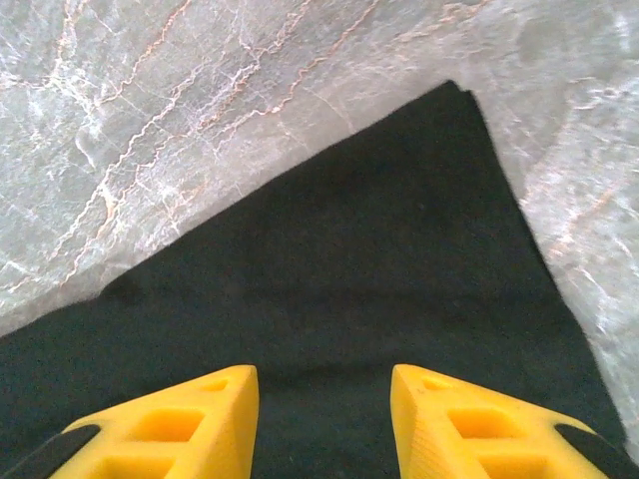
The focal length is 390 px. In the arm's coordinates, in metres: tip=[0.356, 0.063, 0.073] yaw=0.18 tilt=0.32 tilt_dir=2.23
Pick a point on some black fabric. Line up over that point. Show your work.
Black fabric: at (386, 253)
Spot straight below the gripper: (346, 303)
Error right in the picture ~ 0.014 m
Error up in the picture ~ 0.020 m
Picture right, in the arm's axes = (cos(yaw), sin(yaw)) = (cos(0.18), sin(0.18)) = (0.984, 0.179)
Picture up, in the arm's axes = (-sin(yaw), cos(yaw)) = (-0.179, 0.984)
Move = error right * picture right + error up * picture up = 0.014 * (0.984, 0.179) + 0.020 * (-0.179, 0.984) = (0.010, 0.022) m
Goal = tip + move = (0.356, 0.063) + (0.010, 0.022) = (0.366, 0.085) m
Length of the move = sqrt(0.010**2 + 0.022**2) = 0.024 m
Lined up already (within 0.02 m)? 0.024 >= 0.02, so no
